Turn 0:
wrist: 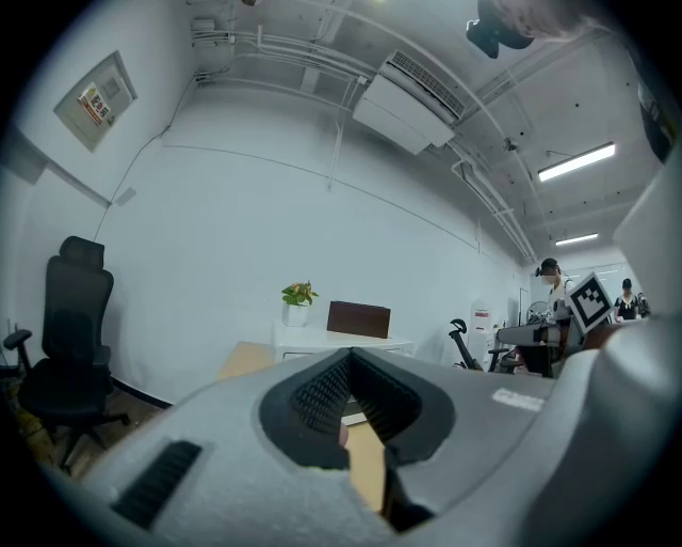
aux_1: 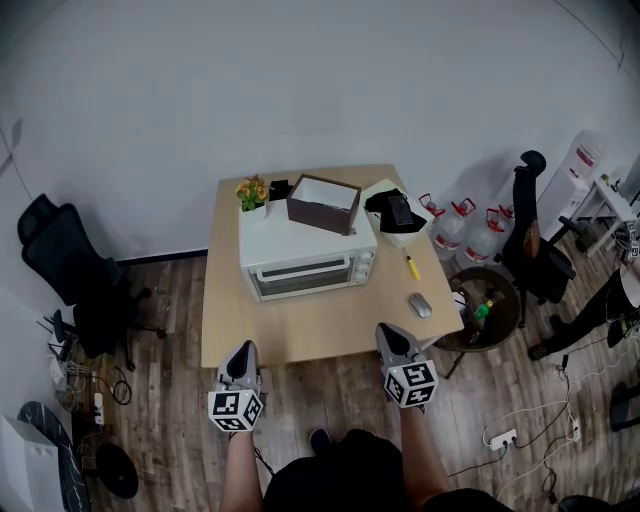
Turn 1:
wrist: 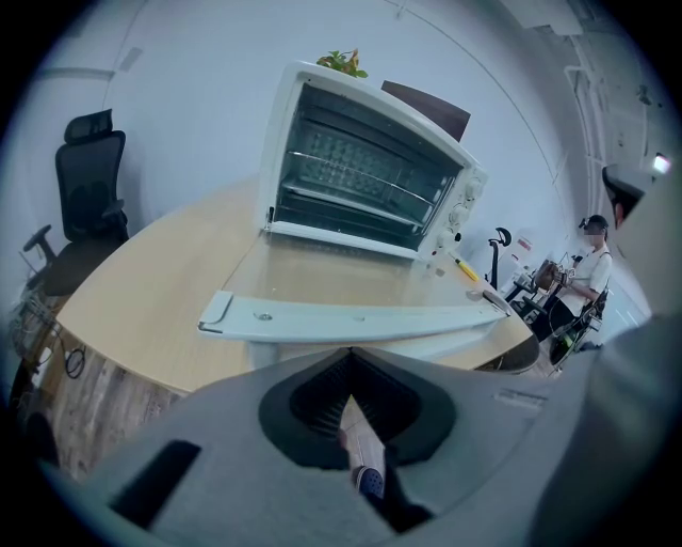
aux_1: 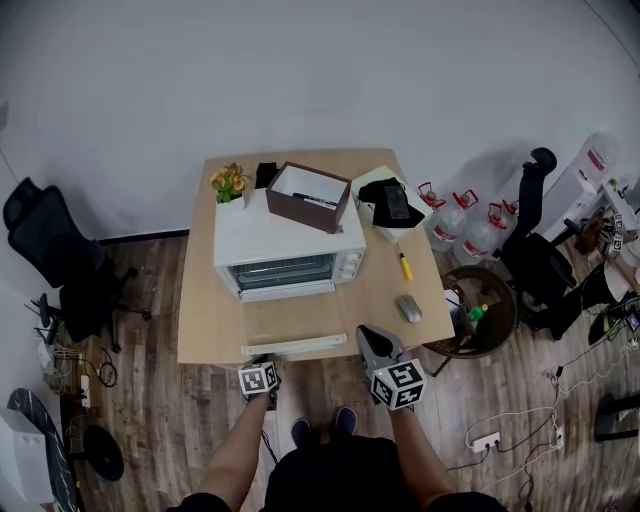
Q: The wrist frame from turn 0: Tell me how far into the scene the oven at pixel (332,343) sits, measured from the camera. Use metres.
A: approximately 0.38 metres
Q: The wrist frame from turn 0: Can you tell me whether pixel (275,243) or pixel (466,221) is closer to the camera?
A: pixel (275,243)
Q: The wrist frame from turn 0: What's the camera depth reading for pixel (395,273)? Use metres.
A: approximately 1.48 metres
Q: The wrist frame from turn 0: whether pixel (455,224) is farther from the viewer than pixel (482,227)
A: no
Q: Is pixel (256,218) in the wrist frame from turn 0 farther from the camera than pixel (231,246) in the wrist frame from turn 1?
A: yes
